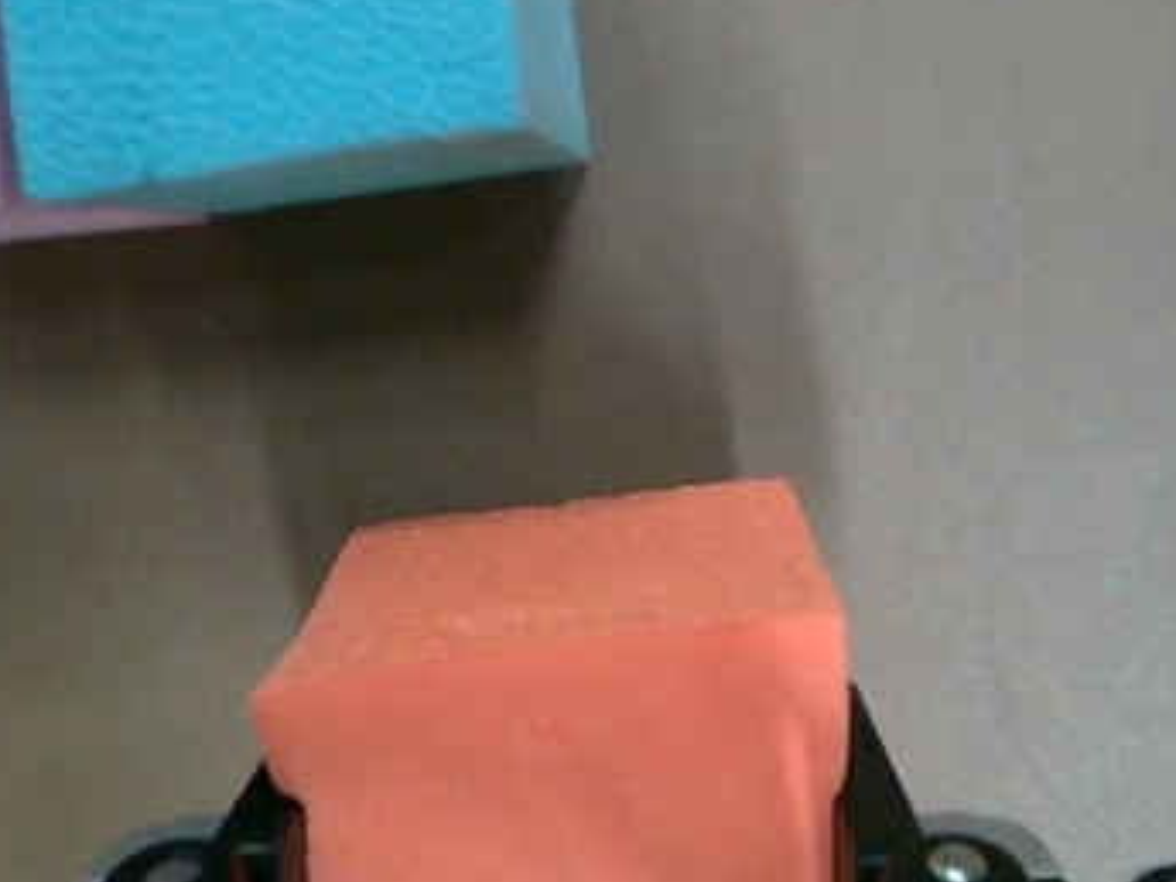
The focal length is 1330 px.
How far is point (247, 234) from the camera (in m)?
0.21
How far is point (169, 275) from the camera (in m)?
0.21
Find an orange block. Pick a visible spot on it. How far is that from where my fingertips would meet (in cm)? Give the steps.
Where the fingertips would meet: at (588, 740), depth ≈ 16.4 cm
Orange block: at (555, 729), depth ≈ 12.6 cm
Forward = object depth − fingertip depth = 12.6 − 16.4 = -3.8 cm
Right of the fingertips ≈ -0.1 cm
Down from the fingertips ≈ -1.5 cm
Distance = √(forward² + right² + down²) = √((-3.8)² + (-0.1)² + (-1.5)²) = 4.1 cm
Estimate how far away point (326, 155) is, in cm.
15.3
